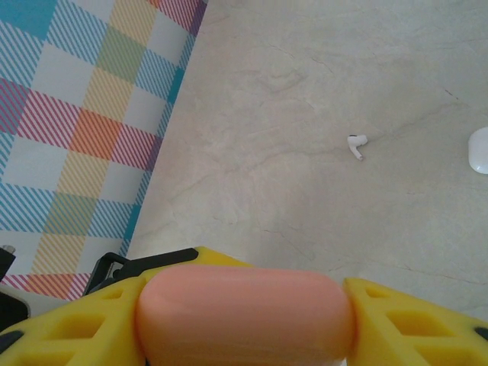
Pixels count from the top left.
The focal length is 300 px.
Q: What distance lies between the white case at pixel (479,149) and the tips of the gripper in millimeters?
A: 299
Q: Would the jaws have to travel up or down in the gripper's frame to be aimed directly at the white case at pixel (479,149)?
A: down
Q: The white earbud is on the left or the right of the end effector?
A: right
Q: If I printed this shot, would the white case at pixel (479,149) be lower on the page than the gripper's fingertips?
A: no
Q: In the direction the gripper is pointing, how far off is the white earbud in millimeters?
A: 284
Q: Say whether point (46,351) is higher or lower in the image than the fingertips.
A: lower
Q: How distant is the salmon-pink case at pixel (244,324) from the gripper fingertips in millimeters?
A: 26
